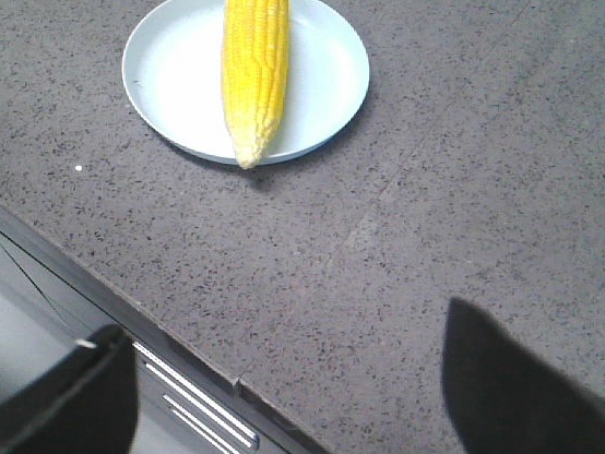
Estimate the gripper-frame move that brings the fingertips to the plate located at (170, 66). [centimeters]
9.2 centimeters left, 3.0 centimeters up and 33.3 centimeters forward
